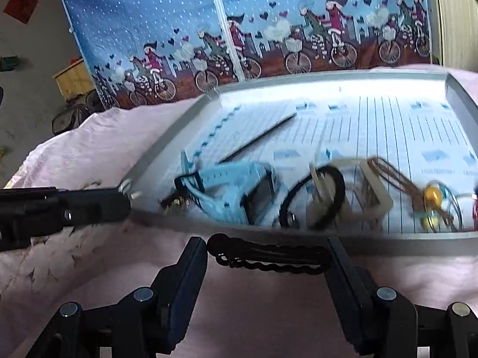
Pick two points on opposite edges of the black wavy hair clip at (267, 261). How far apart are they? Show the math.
Physical size ~ 1.2 cm
Endpoints: (266, 271), (270, 244)
Size in the image = sqrt((270 - 266)**2 + (271 - 244)**2) = 27 px
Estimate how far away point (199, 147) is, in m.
0.32
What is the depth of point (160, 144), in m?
0.31
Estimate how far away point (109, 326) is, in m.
0.06
